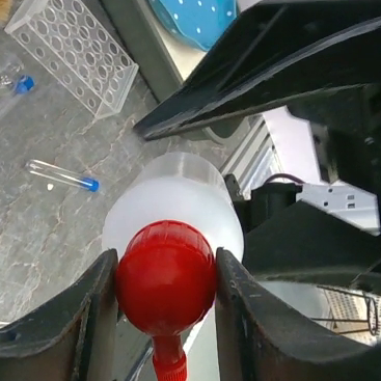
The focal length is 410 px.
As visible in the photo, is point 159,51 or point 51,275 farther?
point 159,51

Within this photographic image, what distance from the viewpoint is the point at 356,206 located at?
0.486 meters

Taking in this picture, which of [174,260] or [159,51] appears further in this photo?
[159,51]

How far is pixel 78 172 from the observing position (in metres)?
0.432

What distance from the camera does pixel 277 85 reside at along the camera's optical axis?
0.149 m

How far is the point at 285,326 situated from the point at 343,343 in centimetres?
3.9

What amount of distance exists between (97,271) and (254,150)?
0.705m

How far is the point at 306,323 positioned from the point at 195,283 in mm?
48

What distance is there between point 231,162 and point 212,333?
287 millimetres

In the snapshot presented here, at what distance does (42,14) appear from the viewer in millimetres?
380

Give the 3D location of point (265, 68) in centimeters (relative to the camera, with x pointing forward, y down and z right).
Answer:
(16.7, -4.9, 3.0)

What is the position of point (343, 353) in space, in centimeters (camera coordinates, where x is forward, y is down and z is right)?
(4.1, 1.6, 1.5)

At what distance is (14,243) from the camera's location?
35.9cm

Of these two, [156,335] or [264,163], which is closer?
[156,335]

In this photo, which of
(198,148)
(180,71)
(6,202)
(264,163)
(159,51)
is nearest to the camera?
(6,202)

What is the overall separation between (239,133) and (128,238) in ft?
2.043

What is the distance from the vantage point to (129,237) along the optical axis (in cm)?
15.5

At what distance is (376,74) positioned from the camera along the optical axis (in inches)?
5.25

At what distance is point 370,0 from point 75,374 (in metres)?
0.139

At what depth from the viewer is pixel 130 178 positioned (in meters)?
0.497

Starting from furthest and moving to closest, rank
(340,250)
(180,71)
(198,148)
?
(198,148)
(180,71)
(340,250)

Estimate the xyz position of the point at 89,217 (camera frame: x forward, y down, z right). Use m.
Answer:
(0.437, 0.029, -0.109)

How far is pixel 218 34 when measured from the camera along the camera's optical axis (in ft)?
1.980
